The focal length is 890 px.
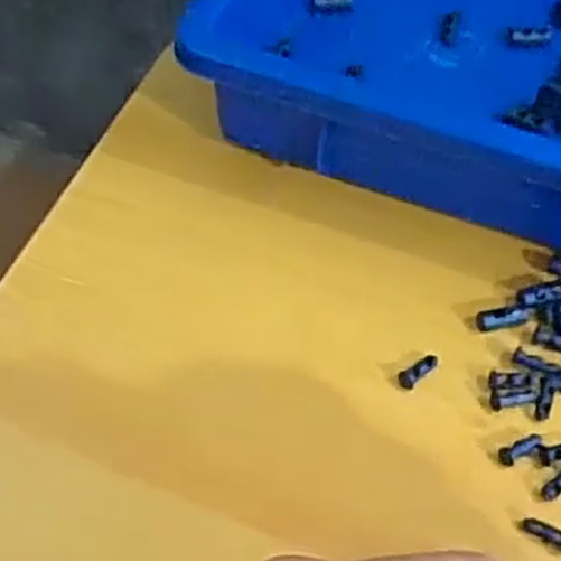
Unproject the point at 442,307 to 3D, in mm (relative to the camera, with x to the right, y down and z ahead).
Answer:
(62, 10, 343)

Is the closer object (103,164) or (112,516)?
(112,516)

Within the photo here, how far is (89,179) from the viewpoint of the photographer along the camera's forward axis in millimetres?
371

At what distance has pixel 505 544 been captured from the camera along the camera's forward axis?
0.948ft

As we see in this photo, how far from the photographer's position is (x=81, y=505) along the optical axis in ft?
0.947

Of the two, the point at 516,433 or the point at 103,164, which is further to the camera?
the point at 103,164

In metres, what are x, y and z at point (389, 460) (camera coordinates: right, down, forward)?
(0.038, 0.063, 0.307)

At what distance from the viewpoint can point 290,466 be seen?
304mm

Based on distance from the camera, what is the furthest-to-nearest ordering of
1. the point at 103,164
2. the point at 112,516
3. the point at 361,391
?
the point at 103,164
the point at 361,391
the point at 112,516

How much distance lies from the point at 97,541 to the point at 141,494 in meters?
0.021

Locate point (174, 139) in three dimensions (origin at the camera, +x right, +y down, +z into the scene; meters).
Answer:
(-0.045, -0.059, 0.380)

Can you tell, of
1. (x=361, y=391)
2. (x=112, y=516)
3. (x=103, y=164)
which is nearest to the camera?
(x=112, y=516)

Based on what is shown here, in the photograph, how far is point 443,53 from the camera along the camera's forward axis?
0.415m

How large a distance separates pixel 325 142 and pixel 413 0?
4.85 inches

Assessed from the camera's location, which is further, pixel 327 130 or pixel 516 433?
pixel 327 130

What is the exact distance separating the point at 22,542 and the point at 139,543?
1.45 inches

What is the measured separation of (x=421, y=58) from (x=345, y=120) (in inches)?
3.35

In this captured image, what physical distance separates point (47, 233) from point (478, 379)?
0.175 m

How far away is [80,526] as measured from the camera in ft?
0.936

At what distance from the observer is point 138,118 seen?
1.272 ft

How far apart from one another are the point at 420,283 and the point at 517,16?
0.159 metres

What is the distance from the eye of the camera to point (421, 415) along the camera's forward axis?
1.038 ft

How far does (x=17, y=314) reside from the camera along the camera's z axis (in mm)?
328
